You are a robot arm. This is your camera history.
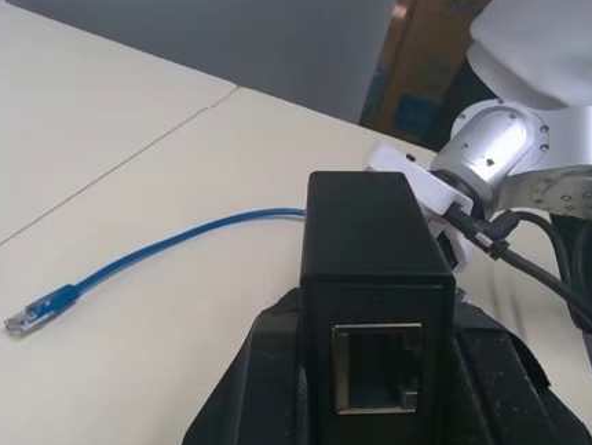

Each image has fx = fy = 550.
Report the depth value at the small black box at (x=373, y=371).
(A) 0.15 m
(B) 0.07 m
(B) 0.07 m
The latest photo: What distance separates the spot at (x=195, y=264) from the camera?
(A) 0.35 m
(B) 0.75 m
(A) 0.35 m
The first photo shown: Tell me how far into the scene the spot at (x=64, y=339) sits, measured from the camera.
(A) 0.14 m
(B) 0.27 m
(B) 0.27 m
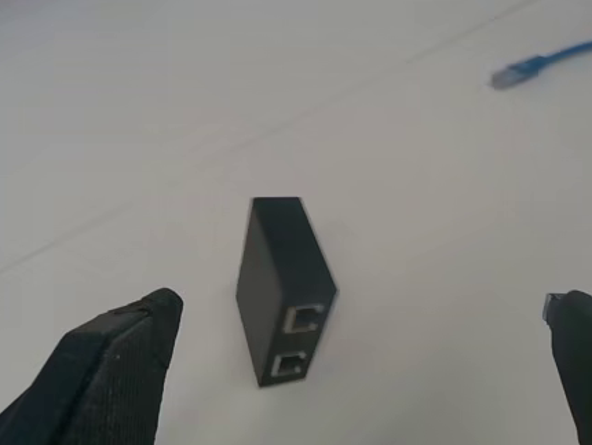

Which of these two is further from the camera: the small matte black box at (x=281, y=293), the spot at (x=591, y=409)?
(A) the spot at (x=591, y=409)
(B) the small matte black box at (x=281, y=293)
(B) the small matte black box at (x=281, y=293)
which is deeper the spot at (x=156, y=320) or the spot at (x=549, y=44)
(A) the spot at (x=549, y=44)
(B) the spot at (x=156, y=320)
(A) the spot at (x=549, y=44)
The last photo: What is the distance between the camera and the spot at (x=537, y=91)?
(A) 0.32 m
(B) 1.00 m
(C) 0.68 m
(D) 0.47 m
(A) 0.32 m
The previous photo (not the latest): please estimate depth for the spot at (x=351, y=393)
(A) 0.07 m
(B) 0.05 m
(A) 0.07 m
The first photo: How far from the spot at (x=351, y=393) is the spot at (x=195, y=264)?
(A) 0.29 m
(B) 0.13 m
(A) 0.29 m
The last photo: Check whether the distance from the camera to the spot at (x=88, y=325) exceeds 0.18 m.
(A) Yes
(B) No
(B) No
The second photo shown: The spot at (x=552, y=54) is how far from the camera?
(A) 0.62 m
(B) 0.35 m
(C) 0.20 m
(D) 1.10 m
(B) 0.35 m
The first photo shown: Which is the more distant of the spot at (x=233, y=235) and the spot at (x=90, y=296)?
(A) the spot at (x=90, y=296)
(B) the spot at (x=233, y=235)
(B) the spot at (x=233, y=235)
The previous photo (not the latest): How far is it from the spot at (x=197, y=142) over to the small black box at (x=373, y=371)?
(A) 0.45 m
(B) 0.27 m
(A) 0.45 m
